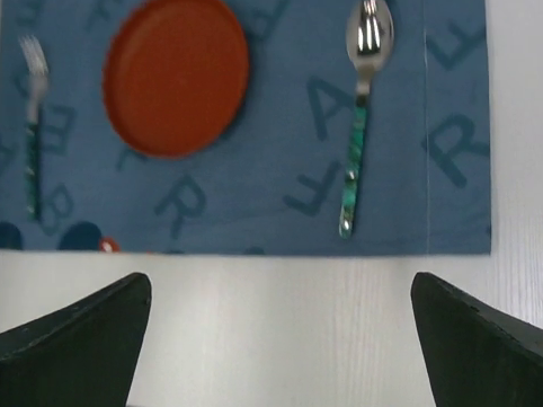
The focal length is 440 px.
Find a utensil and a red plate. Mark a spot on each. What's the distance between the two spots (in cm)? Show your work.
Utensil: pixel (34, 54), depth ≈ 53.8 cm
Red plate: pixel (176, 62), depth ≈ 46.6 cm
Gap across the image ≈ 19.8 cm
Depth gap = 53.8 − 46.6 = 7.2 cm
Distance = √(gap across the image² + depth gap²) = √(19.8² + 7.2²) = 21.1 cm
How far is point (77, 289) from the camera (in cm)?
49.5
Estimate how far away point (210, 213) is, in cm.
44.3
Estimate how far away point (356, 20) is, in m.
0.39
